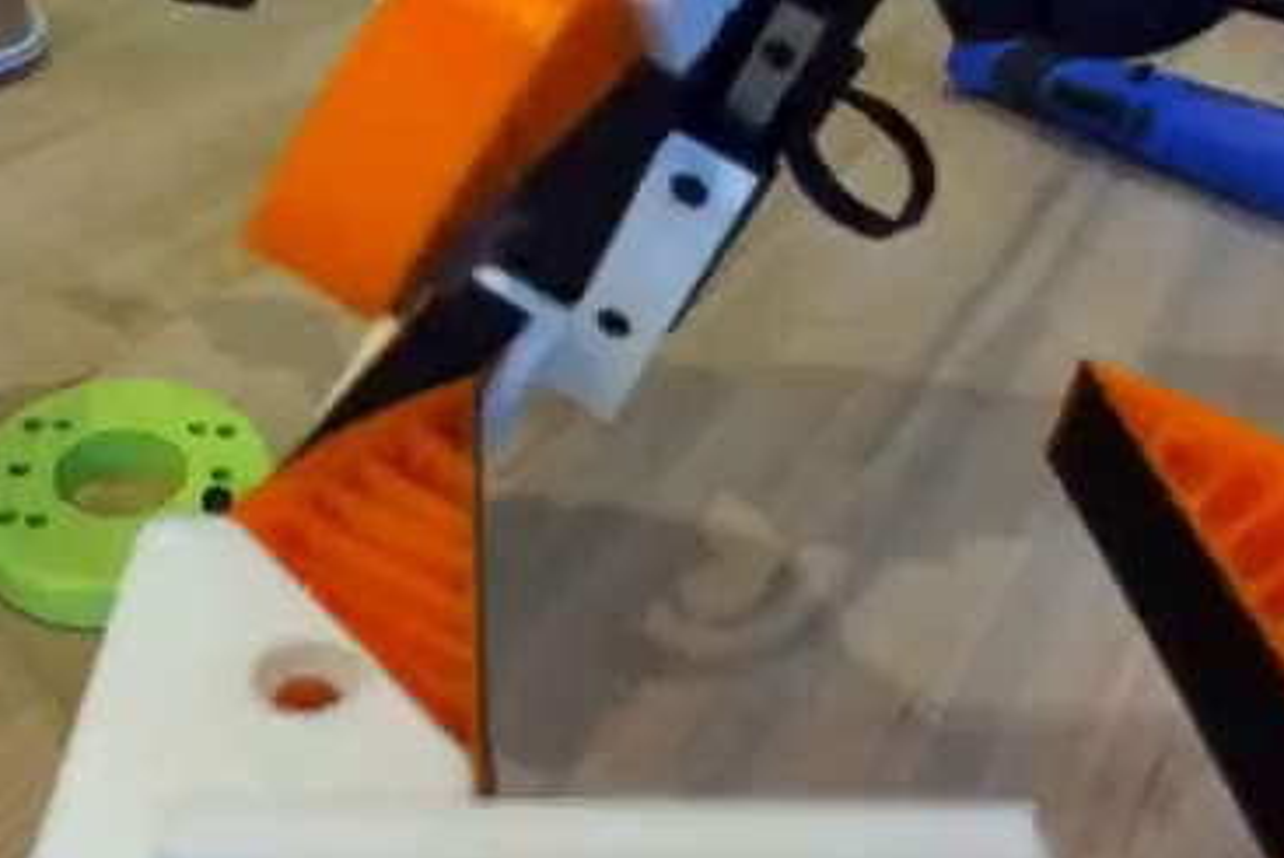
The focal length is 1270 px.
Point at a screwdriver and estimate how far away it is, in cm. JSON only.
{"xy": [1173, 117], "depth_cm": 59.9}
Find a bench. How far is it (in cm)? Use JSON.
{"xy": [890, 590], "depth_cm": 38.8}
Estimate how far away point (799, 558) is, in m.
0.395
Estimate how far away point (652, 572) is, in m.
0.386
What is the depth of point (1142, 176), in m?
0.617
